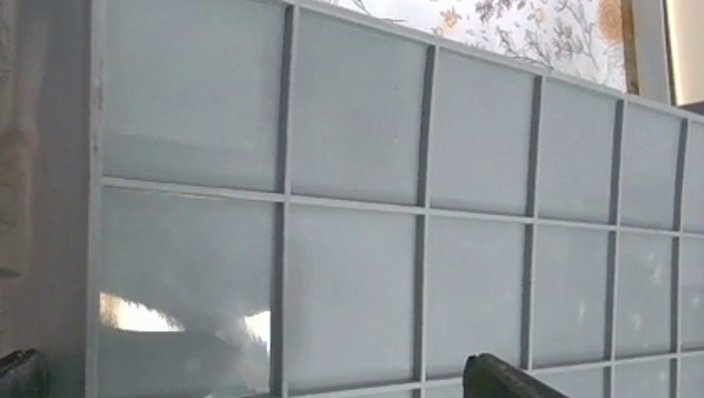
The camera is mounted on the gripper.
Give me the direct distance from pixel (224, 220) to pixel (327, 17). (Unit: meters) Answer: Somewhere around 0.061 meters.
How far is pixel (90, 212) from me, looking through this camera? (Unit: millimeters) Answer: It's 140 millimeters away.
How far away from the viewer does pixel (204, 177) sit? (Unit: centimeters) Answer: Roughly 16.3 centimeters from the viewpoint.
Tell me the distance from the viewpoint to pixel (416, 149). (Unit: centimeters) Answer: The camera is 20.8 centimeters from pixel (416, 149).
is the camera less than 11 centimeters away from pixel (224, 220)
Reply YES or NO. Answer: NO
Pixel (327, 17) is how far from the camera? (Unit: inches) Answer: 7.5 inches, roughly.
